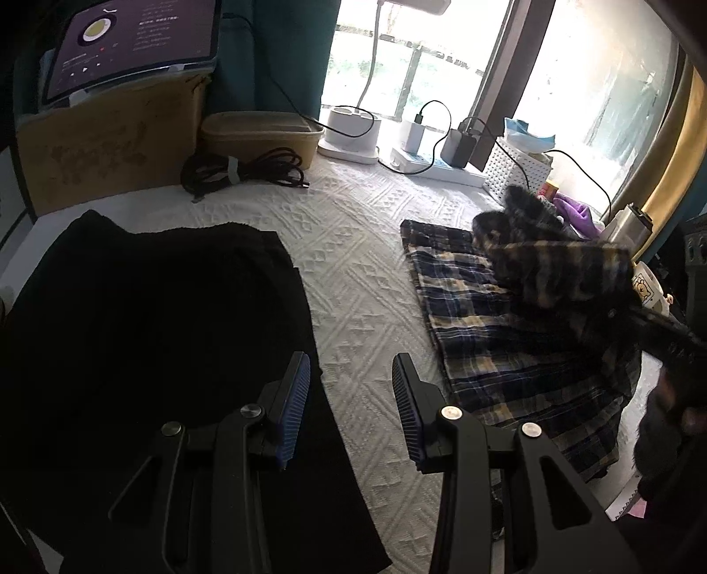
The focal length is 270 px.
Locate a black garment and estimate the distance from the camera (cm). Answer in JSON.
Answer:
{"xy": [146, 335], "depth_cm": 13.2}

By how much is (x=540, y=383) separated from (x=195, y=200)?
37.5 cm

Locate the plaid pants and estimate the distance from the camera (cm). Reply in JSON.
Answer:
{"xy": [499, 335], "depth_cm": 20.6}

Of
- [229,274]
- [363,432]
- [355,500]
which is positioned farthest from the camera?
[229,274]

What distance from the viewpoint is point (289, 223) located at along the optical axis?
0.249 metres

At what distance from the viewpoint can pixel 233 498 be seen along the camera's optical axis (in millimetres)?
44

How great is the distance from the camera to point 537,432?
61 mm

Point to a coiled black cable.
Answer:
(243, 170)

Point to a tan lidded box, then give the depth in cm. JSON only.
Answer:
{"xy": [261, 134], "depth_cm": 26.3}

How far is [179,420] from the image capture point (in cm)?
11.0

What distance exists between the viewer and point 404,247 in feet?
0.874

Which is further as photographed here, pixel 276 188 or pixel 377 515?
pixel 276 188

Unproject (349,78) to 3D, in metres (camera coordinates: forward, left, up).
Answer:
(1.459, 0.010, 1.480)

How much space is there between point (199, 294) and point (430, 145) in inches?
18.16

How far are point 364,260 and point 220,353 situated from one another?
147mm

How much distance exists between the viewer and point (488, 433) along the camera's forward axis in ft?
0.222

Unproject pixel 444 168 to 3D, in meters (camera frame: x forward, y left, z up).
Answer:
(0.407, -0.158, 0.209)

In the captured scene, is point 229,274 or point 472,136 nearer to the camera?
point 229,274

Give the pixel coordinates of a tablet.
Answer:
(132, 42)

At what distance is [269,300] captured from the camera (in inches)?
6.76

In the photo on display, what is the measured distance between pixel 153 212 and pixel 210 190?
0.069 meters

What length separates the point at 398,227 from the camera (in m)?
0.291

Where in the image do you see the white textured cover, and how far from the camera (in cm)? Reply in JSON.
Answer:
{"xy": [353, 247], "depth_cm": 24.9}
